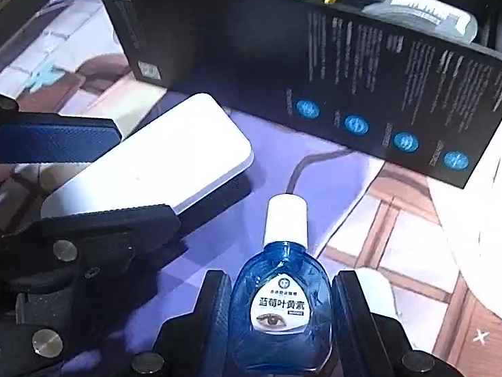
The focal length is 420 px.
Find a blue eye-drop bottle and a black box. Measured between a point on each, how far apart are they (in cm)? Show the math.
Blue eye-drop bottle: pixel (281, 300), depth: about 11.1 cm
Black box: pixel (410, 98), depth: about 14.1 cm
Offset across the image: about 7.7 cm
Depth offset = 14.1 - 11.1 = 3.0 cm
Straight-line distance = sqrt(offset across the image^2 + depth offset^2) = sqrt(7.7^2 + 3.0^2) = 8.3 cm
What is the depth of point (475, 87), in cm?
12.3
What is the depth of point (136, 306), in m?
0.151
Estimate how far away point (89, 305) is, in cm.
15.2
